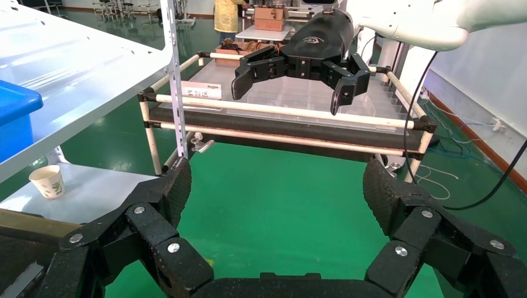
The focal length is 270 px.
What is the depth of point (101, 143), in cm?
216.5
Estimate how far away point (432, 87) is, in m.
2.984
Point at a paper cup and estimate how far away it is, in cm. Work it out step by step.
Location: (48, 181)
Edge pixels: (42, 167), (53, 199)
Size in pixels = sqrt((53 - 42)^2 + (199 - 167)^2) = 34 px
True size ≈ 9.8 cm
Depth = focal length * true size / size in pixels = 270 * 9.8 / 34 = 77.8 cm
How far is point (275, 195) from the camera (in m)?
0.684
